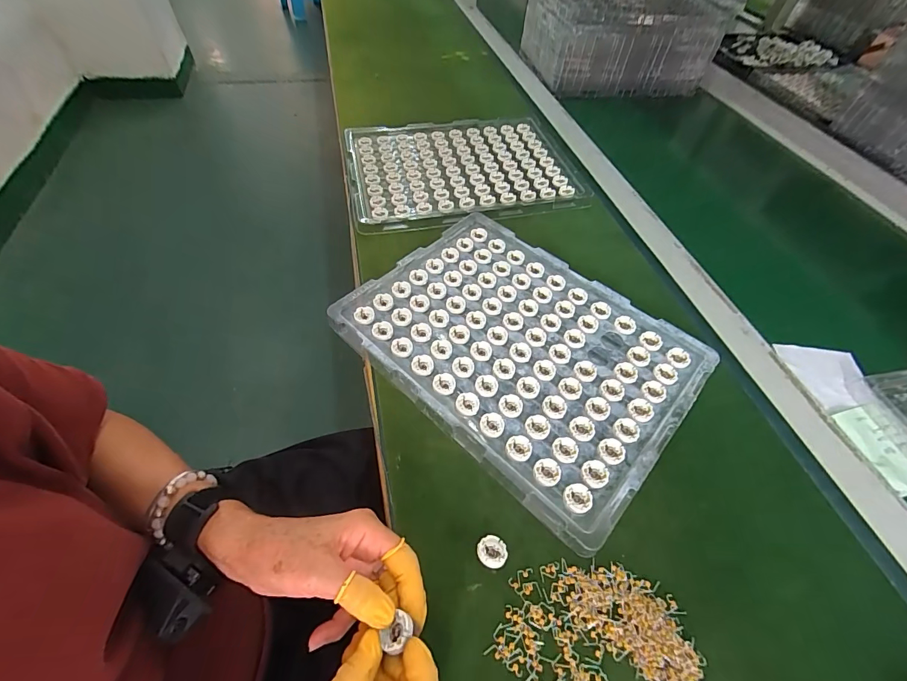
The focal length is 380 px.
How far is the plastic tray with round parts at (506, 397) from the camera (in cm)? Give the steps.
Edges: (339, 299), (637, 492)
Actual size ≈ 38.4 cm
Size in pixels = √((637 - 339)² + (492 - 299)²) = 355 px
Distance = focal length · actual size / size in pixels = 380 · 38.4 / 355 = 41.1 cm
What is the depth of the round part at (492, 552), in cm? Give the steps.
Edges: (492, 534), (492, 569)
Actual size ≈ 2.7 cm
Size in pixels = 569 - 534 = 35 px
Distance = focal length · actual size / size in pixels = 380 · 2.7 / 35 = 29.3 cm
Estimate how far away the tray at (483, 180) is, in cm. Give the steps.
Edges: (347, 185), (576, 168)
Actual size ≈ 36.7 cm
Size in pixels = √((576 - 347)² + (185 - 168)²) = 230 px
Distance = focal length · actual size / size in pixels = 380 · 36.7 / 230 = 60.6 cm
